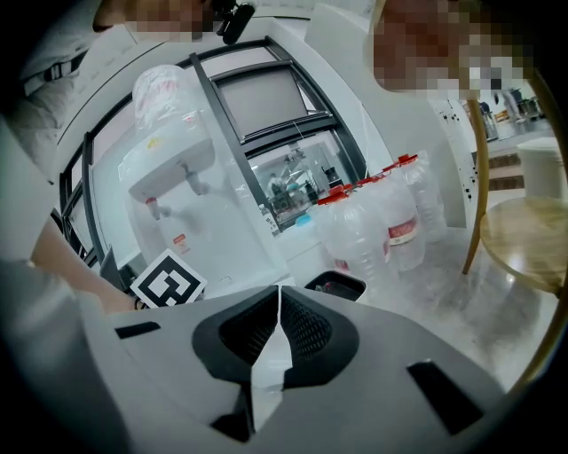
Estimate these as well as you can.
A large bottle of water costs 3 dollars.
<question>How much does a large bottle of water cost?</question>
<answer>A large bottle of water costs 3 dollars.</answer>
<question>How far away does pixel x=261, y=167 sit from the point where this was shot (mm)?</question>
<answer>1032 millimeters.</answer>
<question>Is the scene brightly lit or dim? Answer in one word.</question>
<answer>Bright</answer>
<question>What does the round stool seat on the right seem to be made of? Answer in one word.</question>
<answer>Wood</answer>
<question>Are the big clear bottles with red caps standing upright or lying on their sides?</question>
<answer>The big clear bottles are standing upright.</answer>
<question>What's the depth to the dispenser at x=182, y=182 (mm)?</question>
<answer>266 millimeters.</answer>
